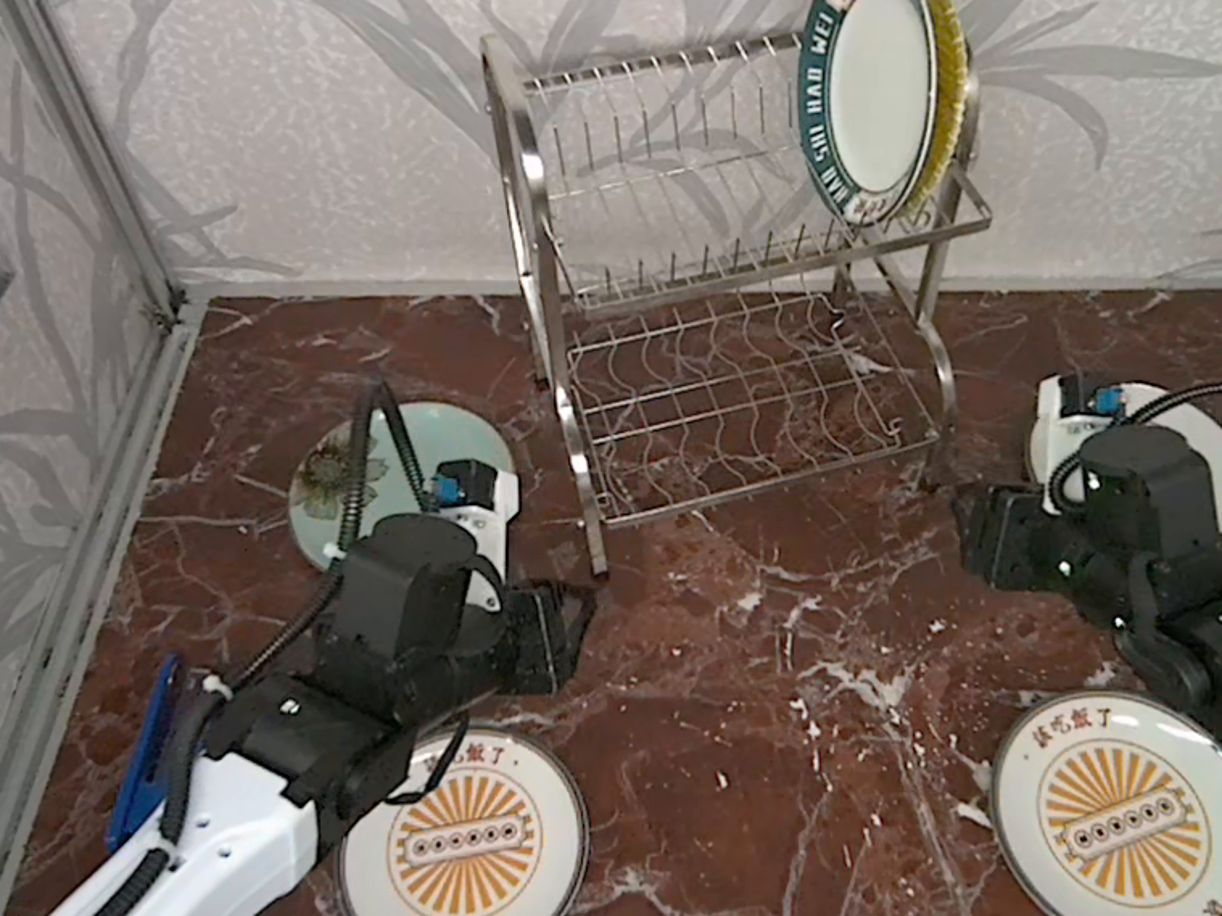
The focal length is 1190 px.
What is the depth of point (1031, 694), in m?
0.954
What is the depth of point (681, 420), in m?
1.070
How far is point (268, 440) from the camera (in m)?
1.122
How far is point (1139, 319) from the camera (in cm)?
122.2
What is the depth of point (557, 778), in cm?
89.2
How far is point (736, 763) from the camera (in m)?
0.915
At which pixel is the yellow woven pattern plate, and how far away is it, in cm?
(958, 108), 80.8 cm
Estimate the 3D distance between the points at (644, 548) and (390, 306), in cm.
40.2
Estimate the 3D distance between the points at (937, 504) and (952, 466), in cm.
4.1
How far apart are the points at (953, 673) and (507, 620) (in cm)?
41.9
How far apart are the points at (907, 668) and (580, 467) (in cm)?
31.5
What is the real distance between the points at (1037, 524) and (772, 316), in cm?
44.8
